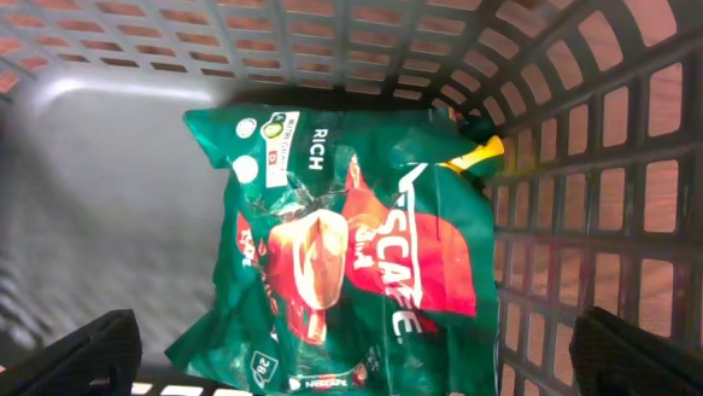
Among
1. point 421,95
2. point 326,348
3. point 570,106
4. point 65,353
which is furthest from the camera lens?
point 421,95

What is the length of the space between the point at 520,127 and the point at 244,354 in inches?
8.56

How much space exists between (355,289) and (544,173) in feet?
0.417

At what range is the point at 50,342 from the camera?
0.997ft

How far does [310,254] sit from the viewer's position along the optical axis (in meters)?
0.242

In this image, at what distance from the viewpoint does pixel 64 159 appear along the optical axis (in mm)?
313

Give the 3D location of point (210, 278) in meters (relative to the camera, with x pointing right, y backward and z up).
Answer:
(-0.112, -0.314, -0.064)

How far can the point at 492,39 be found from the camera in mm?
206

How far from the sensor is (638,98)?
5.90 inches

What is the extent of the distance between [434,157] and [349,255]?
3.18 inches

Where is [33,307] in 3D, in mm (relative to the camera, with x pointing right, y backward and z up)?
(-245, -304, -84)

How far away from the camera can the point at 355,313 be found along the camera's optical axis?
240 millimetres

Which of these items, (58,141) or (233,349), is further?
(58,141)

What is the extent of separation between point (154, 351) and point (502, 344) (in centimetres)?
20.3

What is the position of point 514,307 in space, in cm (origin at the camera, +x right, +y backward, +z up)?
(9.4, -22.2, -6.3)

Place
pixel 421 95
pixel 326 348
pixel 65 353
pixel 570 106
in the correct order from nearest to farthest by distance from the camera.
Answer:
pixel 65 353 → pixel 570 106 → pixel 326 348 → pixel 421 95

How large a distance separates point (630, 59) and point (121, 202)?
34.2 centimetres

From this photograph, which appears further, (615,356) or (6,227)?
(6,227)

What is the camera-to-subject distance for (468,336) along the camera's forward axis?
0.241 meters

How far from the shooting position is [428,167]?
0.243 metres

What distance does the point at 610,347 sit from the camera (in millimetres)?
76

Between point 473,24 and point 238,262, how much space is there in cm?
20.0

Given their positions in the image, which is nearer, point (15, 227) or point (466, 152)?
point (466, 152)
